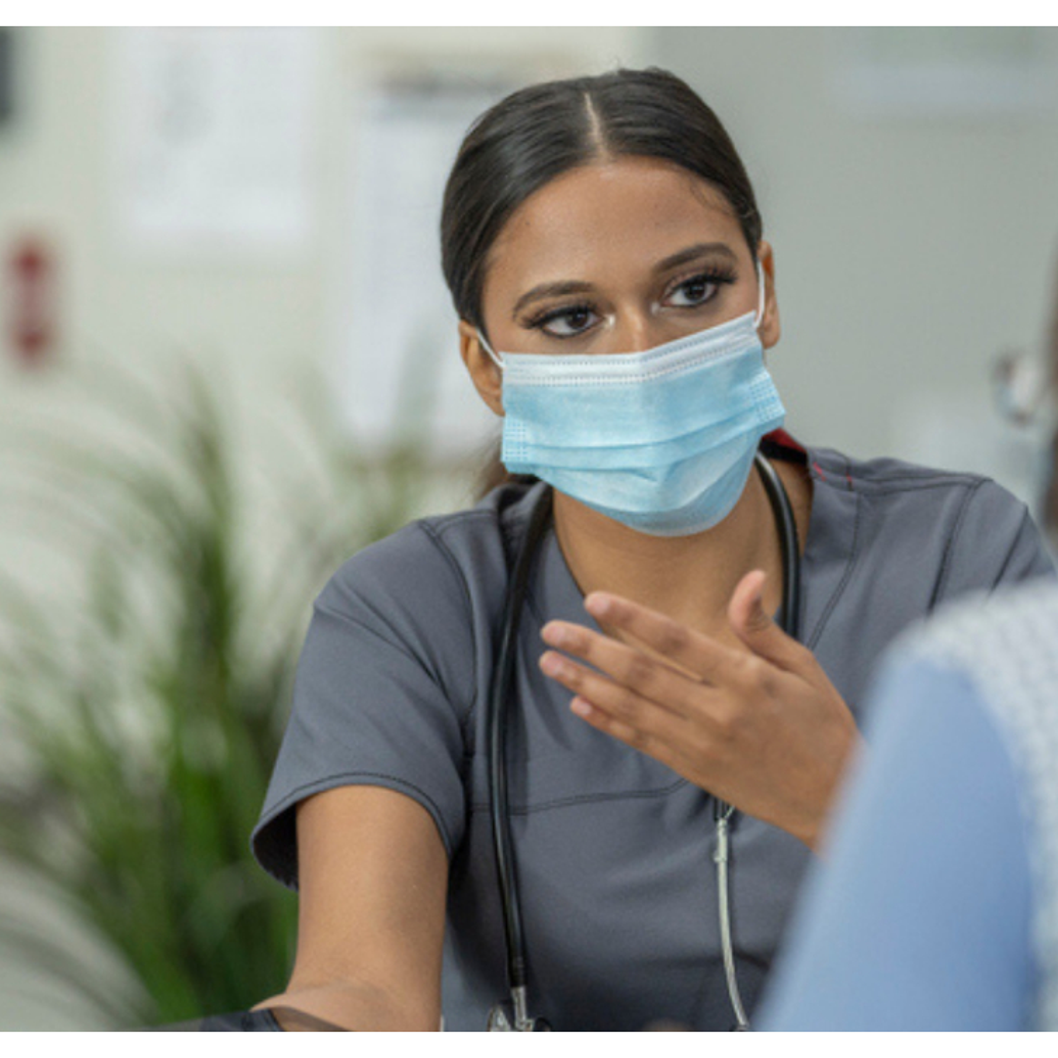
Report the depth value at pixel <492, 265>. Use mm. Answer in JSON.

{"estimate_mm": 1389}

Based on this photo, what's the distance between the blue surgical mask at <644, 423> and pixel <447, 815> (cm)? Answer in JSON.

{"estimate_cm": 22.6}

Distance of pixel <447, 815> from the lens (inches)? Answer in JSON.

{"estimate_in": 52.6}

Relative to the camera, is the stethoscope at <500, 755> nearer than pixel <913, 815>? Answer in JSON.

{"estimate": false}

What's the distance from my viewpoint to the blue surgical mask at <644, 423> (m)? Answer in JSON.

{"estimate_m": 1.373}

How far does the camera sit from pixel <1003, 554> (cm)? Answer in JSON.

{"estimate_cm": 143.8}

